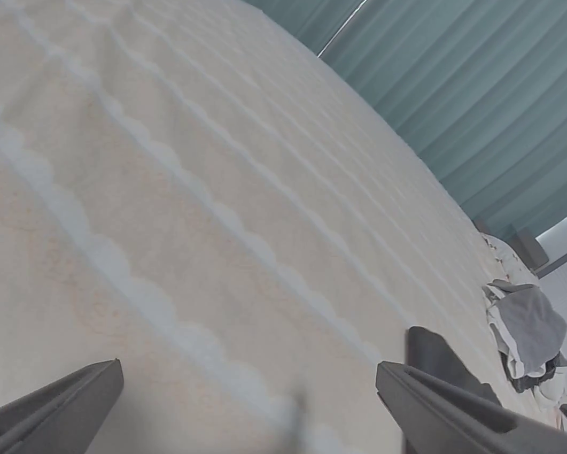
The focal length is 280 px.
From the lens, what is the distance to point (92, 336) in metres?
0.086

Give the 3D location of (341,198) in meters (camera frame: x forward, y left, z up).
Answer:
(0.304, -0.064, 0.031)

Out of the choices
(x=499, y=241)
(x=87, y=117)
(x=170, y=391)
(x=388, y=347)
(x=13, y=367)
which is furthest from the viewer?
(x=499, y=241)

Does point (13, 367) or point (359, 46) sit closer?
point (13, 367)

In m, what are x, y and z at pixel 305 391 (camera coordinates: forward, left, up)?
(0.137, -0.014, -0.089)

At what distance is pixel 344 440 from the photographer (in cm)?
13.2

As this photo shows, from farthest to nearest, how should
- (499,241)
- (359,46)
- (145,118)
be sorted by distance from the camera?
1. (359,46)
2. (499,241)
3. (145,118)

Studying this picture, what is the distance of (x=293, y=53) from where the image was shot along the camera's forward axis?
2.452ft

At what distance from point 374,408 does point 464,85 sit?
166.8 cm

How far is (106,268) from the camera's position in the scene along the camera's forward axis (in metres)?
0.104

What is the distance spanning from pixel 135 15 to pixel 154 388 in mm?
396

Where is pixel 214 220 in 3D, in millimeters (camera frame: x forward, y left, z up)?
(164, 42, 4)

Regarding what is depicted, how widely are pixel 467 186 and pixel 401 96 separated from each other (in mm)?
655

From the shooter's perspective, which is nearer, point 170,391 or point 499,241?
point 170,391

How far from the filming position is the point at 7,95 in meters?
0.105

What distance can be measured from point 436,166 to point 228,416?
1744 millimetres

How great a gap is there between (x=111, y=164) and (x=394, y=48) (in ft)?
5.336

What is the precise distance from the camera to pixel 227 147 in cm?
21.8

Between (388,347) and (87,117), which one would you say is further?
(388,347)

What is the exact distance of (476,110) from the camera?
1.295 m

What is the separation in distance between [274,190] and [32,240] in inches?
6.83

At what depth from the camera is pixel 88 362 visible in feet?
0.262

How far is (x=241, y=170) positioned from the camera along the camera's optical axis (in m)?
0.212
